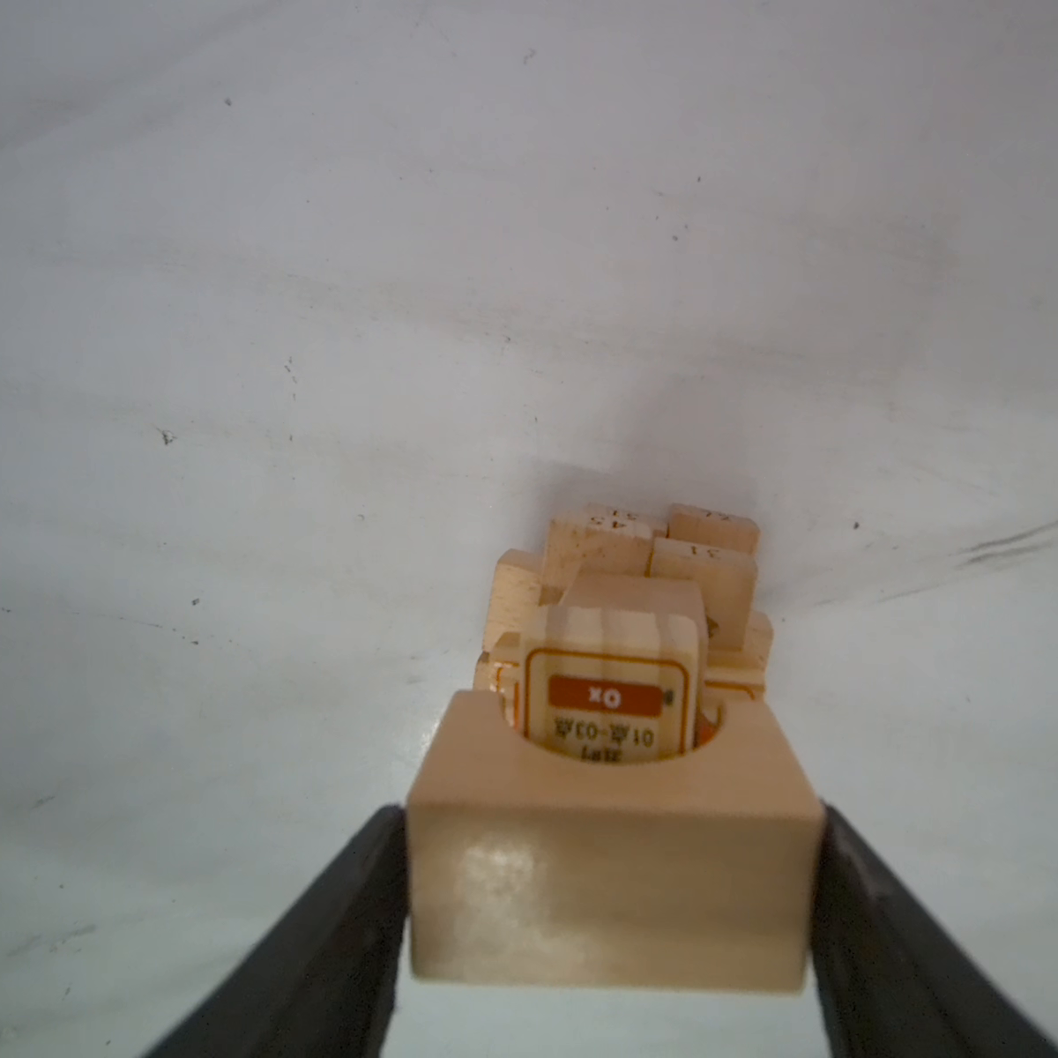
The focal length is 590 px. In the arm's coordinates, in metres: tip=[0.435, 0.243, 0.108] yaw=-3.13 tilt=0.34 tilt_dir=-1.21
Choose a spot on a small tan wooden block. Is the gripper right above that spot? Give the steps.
Small tan wooden block: pixel (631, 872)
Where the gripper would land: (596, 839)
Offset right in the picture ≈ 0.006 m
Offset up in the picture ≈ 0.003 m
Picture right, in the arm's axes = (cos(yaw), sin(yaw)) = (cos(-3.13), sin(-3.13)) = (-1.000, -0.012)
Picture up, in the arm's axes = (-sin(yaw), cos(yaw)) = (0.012, -1.000)
Move = offset right × picture right + offset up × picture up = 0.006 × (-1.000, -0.012) + 0.003 × (0.012, -1.000) = (-0.006, -0.003) m
Goal = tip + move = (0.435, 0.243) + (-0.006, -0.003) = (0.429, 0.240) m
Length of the move = √((-0.006)² + (-0.003)²) = 0.007 m
Lined up (within 0.02 m)? 0.007 < 0.02, so yes
